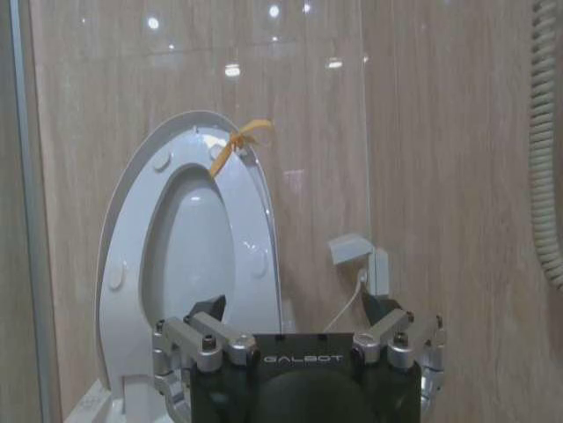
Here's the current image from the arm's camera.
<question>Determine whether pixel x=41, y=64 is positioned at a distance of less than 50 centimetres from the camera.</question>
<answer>No</answer>
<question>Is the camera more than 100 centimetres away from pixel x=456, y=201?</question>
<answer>No</answer>
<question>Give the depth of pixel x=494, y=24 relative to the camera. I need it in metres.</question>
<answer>0.392 metres</answer>
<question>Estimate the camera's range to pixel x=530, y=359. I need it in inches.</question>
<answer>13.8 inches</answer>
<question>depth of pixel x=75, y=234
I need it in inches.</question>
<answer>37.8 inches</answer>
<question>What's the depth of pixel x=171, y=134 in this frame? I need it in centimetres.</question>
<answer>69.5 centimetres</answer>
